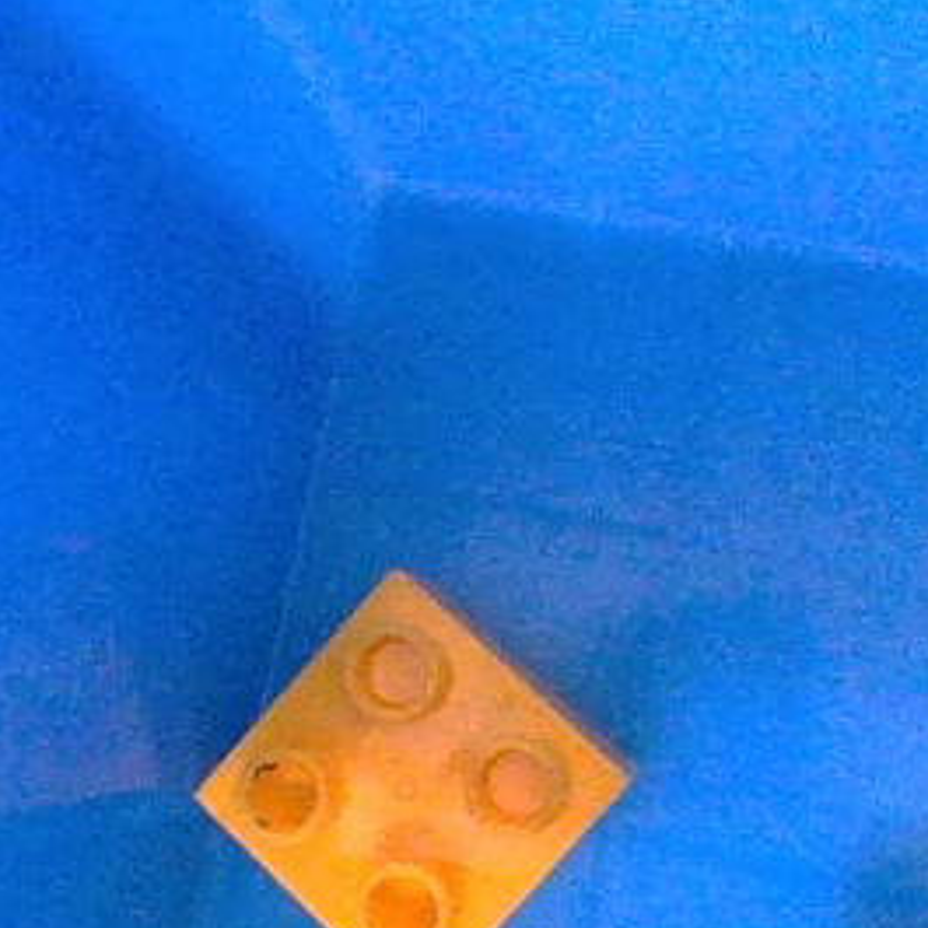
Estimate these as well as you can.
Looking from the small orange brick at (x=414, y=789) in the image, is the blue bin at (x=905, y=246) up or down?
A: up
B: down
A
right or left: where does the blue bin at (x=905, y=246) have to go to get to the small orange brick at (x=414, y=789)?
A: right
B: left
B
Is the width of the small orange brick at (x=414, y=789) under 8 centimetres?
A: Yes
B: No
A
